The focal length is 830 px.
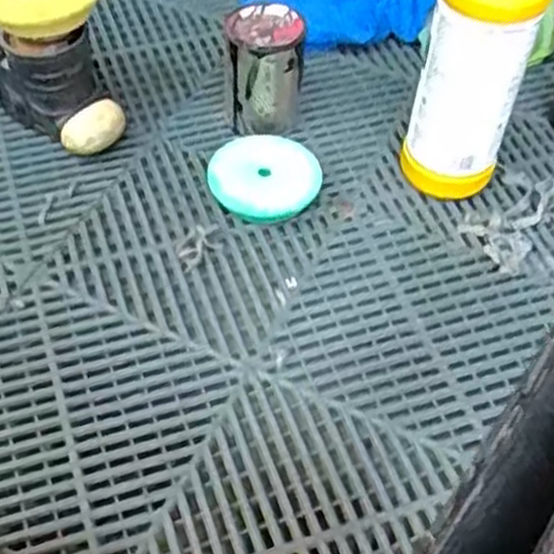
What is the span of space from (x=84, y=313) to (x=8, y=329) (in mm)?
59

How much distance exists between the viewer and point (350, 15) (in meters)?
0.89

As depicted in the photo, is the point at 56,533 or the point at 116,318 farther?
the point at 116,318

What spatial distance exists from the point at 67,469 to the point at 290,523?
15.6 centimetres

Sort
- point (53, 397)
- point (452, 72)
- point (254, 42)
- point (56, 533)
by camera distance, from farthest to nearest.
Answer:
point (254, 42), point (452, 72), point (53, 397), point (56, 533)

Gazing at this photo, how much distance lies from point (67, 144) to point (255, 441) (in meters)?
0.33

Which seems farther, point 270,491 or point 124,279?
point 124,279

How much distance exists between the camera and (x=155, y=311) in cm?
66.3

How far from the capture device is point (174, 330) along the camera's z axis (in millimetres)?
647

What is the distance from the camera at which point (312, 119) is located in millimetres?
816

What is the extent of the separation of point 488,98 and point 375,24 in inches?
10.14

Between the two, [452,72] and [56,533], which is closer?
[56,533]

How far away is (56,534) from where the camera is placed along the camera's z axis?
1.748 ft

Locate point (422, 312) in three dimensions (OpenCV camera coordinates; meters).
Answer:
(0.116, 0.029, 0.667)

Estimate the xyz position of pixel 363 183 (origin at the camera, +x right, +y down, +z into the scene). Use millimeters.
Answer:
(78, -85, 757)

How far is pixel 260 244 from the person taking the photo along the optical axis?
71.3 cm

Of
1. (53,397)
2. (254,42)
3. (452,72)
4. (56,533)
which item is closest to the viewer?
(56,533)

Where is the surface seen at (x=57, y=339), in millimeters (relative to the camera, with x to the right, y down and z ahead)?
(-169, 48, 632)

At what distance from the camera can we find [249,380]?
61.7cm

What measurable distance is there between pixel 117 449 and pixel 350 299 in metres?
0.22

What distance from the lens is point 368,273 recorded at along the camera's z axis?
2.273 feet

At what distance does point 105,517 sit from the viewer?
543 millimetres

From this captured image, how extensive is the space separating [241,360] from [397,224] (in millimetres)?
200
